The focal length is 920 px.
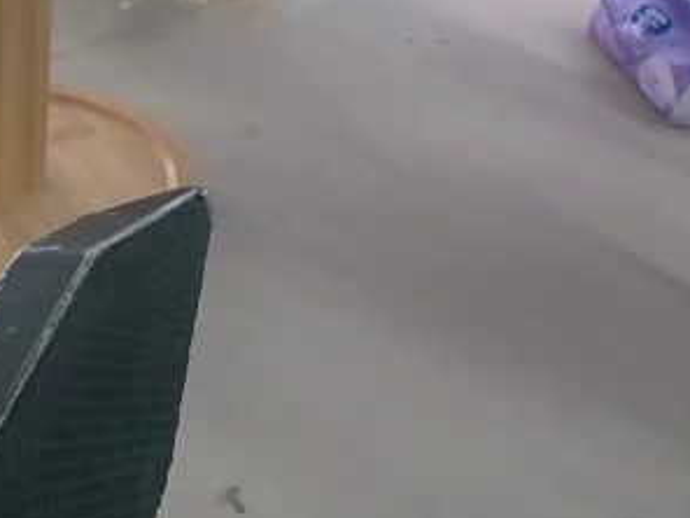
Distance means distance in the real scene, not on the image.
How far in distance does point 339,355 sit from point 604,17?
323 millimetres

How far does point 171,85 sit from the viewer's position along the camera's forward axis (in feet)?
1.308

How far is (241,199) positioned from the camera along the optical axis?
344 mm

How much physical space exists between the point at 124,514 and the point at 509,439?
8.12 inches

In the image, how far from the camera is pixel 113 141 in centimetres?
34.2

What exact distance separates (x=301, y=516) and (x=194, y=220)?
15.6cm

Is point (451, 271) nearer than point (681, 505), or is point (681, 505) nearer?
point (681, 505)

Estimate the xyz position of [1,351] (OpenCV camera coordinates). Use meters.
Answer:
(-0.024, 0.006, 0.069)

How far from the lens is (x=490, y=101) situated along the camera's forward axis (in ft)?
1.475

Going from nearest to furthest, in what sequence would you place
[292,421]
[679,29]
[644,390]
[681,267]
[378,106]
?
1. [292,421]
2. [644,390]
3. [681,267]
4. [378,106]
5. [679,29]

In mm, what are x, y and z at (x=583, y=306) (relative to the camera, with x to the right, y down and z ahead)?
(87, 18, 331)

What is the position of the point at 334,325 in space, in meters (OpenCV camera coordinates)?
(-0.003, 0.021, 0.298)

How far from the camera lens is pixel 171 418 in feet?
0.307

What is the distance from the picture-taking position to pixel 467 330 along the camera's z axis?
309mm

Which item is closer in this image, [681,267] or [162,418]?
[162,418]

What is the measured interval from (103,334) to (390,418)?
0.201 m

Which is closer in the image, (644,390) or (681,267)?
(644,390)

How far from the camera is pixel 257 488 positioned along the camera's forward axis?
243 millimetres

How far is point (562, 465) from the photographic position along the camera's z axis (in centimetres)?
26.9

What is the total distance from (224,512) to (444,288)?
121 millimetres

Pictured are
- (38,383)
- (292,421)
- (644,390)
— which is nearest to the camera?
(38,383)

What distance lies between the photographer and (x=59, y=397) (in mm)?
70

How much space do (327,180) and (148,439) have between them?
283 mm
